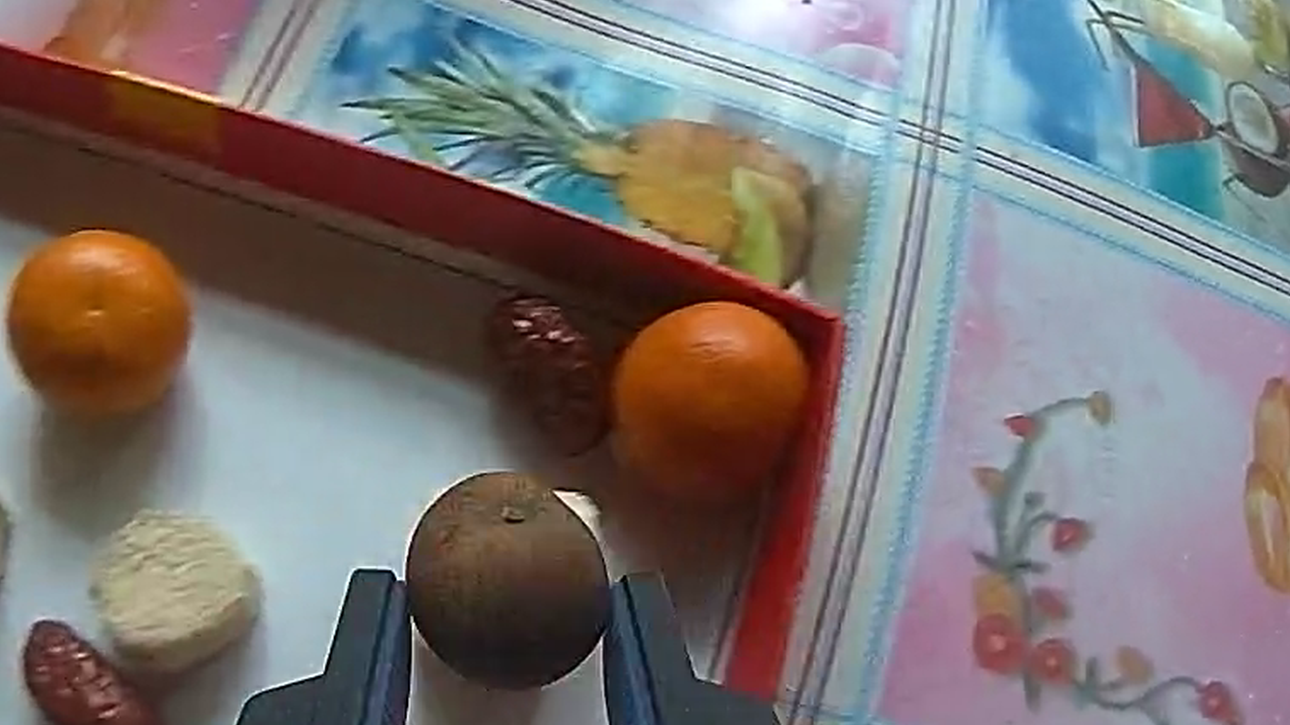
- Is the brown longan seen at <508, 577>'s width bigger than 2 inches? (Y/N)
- N.
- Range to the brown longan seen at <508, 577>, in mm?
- 116 millimetres.
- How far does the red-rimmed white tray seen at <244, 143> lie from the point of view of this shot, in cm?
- 19.4 centimetres.
